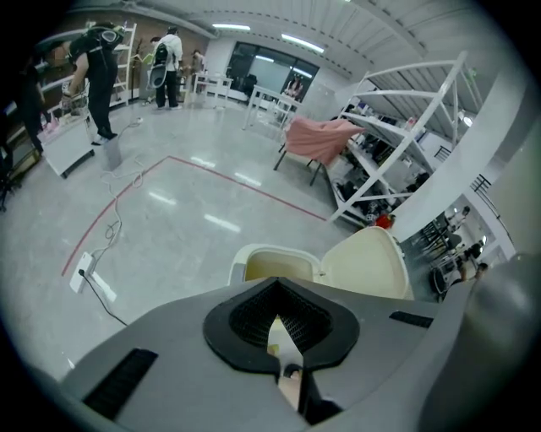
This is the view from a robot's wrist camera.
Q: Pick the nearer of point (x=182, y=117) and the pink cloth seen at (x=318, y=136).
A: pink cloth seen at (x=318, y=136)
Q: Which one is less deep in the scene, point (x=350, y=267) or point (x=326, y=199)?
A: point (x=350, y=267)
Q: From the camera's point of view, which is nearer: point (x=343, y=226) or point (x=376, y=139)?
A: point (x=343, y=226)
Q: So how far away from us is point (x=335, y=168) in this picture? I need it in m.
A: 1.56
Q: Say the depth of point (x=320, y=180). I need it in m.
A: 1.71
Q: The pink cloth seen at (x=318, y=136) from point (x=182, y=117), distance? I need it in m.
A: 2.10
